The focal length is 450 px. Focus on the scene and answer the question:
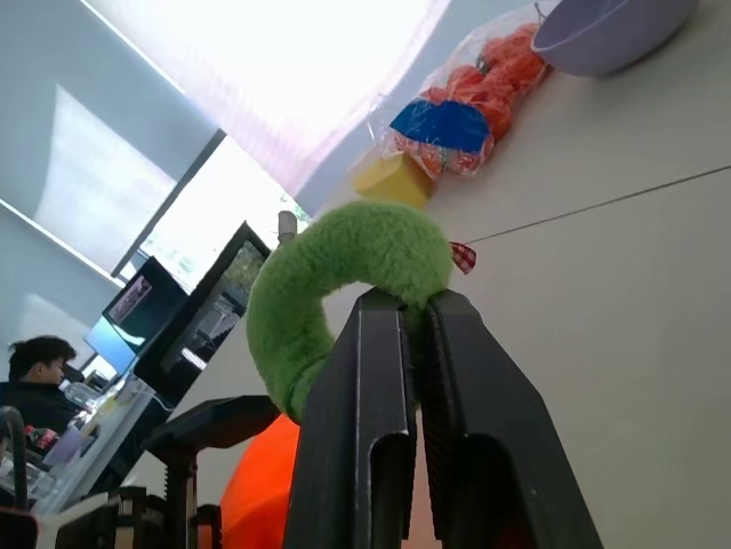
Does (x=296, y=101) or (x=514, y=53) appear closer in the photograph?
(x=514, y=53)

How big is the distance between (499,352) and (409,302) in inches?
0.83

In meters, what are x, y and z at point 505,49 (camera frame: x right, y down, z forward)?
(0.154, -0.236, 0.473)

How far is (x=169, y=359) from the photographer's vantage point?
867 millimetres

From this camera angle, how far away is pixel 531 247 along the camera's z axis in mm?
293

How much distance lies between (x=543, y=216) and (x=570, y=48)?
13.8 cm

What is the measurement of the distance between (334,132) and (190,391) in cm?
63.0

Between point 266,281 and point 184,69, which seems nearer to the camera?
point 266,281

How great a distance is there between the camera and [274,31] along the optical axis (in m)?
0.906

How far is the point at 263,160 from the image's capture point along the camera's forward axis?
116.5cm

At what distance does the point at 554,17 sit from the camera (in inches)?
16.25

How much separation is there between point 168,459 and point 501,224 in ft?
0.876

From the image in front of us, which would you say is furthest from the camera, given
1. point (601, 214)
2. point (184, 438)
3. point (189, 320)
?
point (189, 320)

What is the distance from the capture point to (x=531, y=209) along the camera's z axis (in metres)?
0.322

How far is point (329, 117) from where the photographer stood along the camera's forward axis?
1.005m

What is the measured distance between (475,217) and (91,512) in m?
0.319

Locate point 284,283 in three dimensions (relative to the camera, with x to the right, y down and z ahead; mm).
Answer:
(-18, 2, 108)

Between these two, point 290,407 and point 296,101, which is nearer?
point 290,407

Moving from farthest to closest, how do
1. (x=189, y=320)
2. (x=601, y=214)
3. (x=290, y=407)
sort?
1. (x=189, y=320)
2. (x=601, y=214)
3. (x=290, y=407)

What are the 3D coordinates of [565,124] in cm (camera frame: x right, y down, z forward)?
(16.8, -12.2, 36.5)

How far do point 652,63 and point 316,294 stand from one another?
0.348 meters

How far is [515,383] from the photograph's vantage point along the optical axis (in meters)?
0.066

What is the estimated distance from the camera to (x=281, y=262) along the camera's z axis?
0.107 meters
